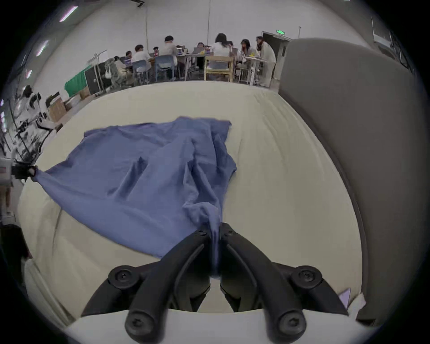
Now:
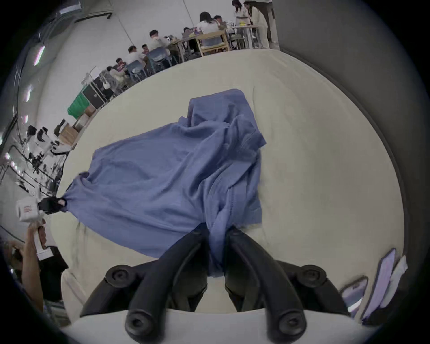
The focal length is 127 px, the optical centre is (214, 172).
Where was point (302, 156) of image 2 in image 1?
[269, 208]
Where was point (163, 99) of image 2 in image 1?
[154, 114]
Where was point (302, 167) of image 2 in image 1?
[267, 218]
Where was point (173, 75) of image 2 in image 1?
[173, 89]
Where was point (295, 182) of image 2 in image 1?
[258, 231]
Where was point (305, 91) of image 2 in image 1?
[290, 141]
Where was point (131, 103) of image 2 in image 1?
[124, 106]
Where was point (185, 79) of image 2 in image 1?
[181, 99]
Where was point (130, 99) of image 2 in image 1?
[124, 100]
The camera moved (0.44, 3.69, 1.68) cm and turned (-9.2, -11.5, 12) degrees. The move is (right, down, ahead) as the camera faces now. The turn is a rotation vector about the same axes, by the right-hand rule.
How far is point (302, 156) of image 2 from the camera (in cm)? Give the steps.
In image 1: (269, 208)
Lens distortion: too large to triangulate
Depth ≈ 20.1 cm
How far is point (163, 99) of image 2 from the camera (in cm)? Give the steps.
In image 1: (154, 114)
Lens distortion: too large to triangulate
Depth ≈ 44.8 cm
